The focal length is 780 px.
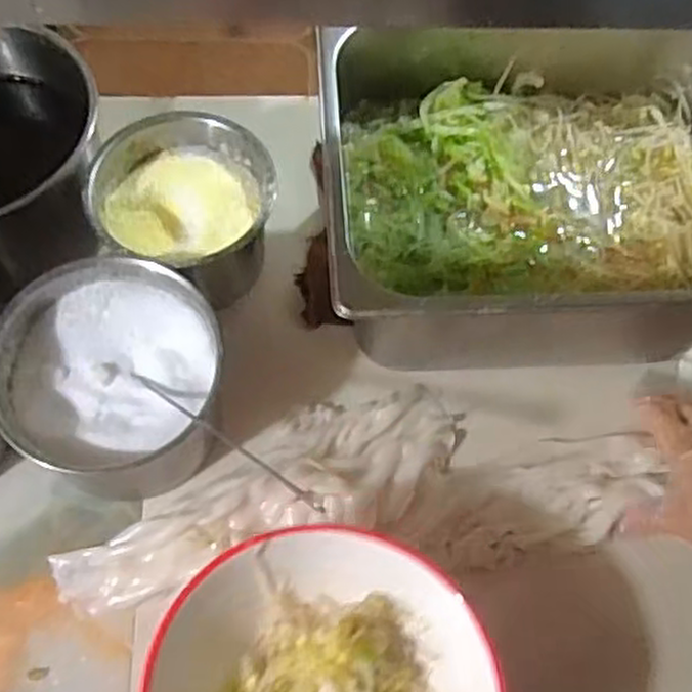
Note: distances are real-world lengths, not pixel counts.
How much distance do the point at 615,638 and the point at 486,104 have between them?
41.6 cm

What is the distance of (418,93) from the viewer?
0.66 m

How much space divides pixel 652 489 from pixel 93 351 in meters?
0.42

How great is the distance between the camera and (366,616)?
18.75 inches

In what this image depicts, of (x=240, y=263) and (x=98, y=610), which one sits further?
(x=240, y=263)

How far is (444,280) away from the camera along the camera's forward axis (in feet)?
1.95

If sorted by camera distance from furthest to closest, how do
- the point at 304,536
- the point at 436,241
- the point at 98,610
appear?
the point at 436,241, the point at 98,610, the point at 304,536

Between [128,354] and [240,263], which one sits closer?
[128,354]

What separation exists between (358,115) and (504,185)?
0.13 m

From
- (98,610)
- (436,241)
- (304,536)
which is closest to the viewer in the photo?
(304,536)

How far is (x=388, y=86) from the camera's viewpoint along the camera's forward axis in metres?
0.66

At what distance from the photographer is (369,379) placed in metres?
0.65

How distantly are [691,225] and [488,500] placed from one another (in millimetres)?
252

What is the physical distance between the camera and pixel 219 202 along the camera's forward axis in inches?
24.33

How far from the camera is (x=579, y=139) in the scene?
0.65 metres

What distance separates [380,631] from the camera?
47.3 cm

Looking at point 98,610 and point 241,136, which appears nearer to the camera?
point 98,610

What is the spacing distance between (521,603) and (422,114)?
38.2 cm

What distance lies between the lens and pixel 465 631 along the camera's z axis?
45.3 centimetres

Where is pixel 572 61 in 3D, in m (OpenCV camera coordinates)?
(0.186, -0.233, 0.677)

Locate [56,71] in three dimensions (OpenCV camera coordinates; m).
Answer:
(-0.236, -0.223, 0.642)

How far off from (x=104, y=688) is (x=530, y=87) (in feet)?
1.87

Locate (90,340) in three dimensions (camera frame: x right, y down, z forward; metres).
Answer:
(-0.184, -0.004, 0.556)
